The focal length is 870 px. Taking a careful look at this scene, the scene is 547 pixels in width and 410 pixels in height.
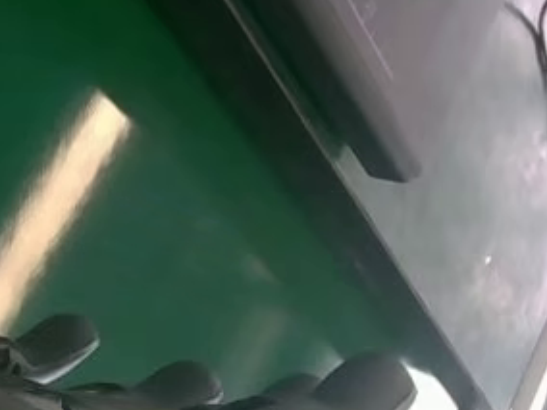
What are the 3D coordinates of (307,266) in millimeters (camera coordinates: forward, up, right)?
(449, -31, 16)

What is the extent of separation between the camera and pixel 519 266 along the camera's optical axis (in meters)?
0.535

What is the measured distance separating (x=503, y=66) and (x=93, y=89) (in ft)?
0.778

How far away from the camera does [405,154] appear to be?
0.355m

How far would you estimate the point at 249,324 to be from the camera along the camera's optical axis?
0.426m

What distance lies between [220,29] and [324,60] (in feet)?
0.136

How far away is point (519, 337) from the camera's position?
557 mm

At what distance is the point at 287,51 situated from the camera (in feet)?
1.062

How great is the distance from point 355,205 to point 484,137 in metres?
0.111

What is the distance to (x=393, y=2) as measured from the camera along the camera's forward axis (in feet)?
1.073

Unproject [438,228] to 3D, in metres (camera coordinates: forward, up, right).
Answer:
(0.452, -0.011, 0.083)

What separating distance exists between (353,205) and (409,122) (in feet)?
0.193

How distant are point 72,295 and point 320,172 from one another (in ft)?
0.396

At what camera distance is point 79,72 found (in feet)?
1.052

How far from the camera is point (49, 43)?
30.8 centimetres

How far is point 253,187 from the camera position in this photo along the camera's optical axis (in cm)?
40.6

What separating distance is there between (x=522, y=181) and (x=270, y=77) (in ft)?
0.762

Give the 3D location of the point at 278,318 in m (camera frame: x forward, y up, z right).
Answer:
(0.442, -0.057, 0.001)

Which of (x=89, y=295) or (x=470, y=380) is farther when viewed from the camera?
(x=470, y=380)
